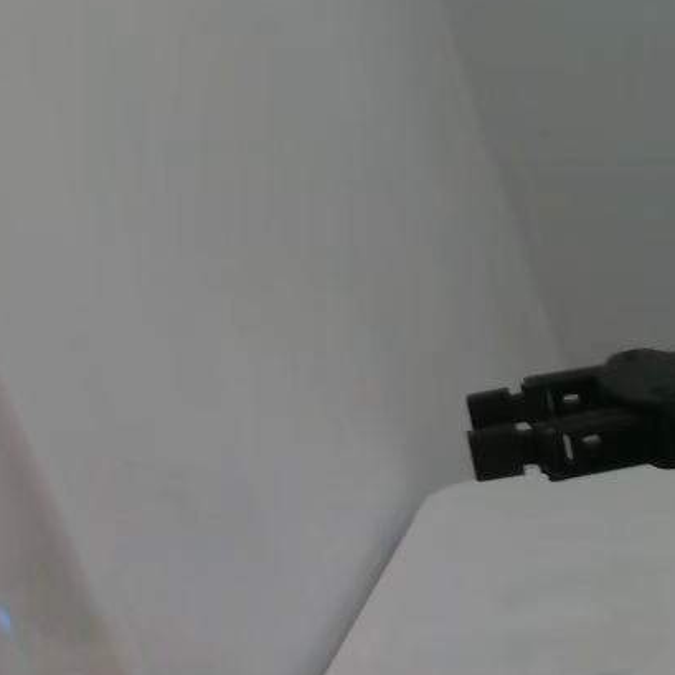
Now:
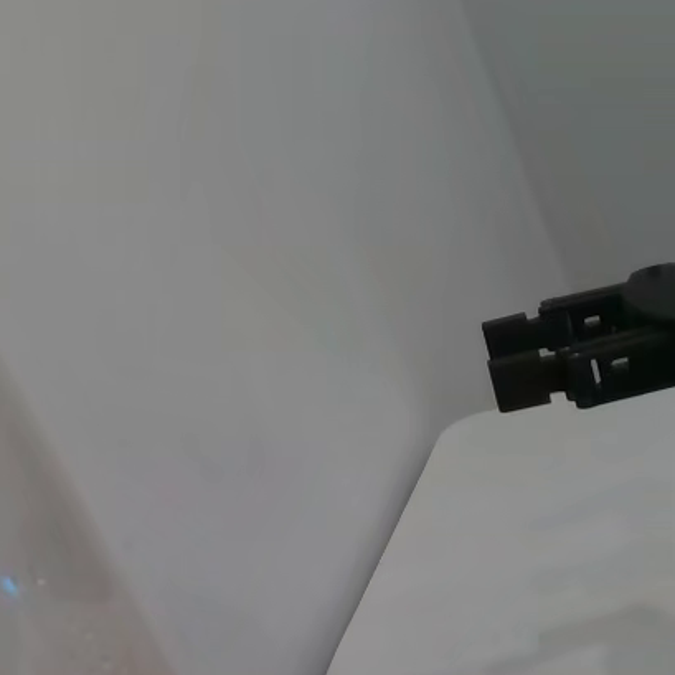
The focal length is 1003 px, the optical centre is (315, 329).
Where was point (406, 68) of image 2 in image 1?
[412, 143]
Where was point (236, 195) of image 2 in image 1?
[239, 254]
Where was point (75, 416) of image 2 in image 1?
[65, 457]
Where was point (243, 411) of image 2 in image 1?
[230, 464]
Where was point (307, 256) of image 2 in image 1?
[304, 317]
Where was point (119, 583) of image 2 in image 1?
[96, 625]
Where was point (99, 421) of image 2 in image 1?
[89, 464]
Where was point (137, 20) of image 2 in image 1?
[156, 83]
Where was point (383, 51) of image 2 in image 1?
[391, 126]
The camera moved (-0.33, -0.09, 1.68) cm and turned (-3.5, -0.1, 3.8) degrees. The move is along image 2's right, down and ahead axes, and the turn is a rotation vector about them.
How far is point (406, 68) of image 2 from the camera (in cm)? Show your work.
Match in image 1: (412, 143)
Lens distortion: small
Without the rotation = (412, 143) rotated by (3.5, 0.1, -3.8) degrees = (400, 73)
Disparity in x = 400 − 406 = -6 px, too small to triangulate
Estimated depth ≈ 85.6 cm
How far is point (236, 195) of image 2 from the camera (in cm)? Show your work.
Match in image 1: (239, 254)
Lens distortion: small
Without the rotation = (239, 254) rotated by (3.5, 0.1, -3.8) degrees = (233, 197)
Disparity in x = 233 − 236 = -3 px, too small to triangulate
Estimated depth ≈ 59.7 cm
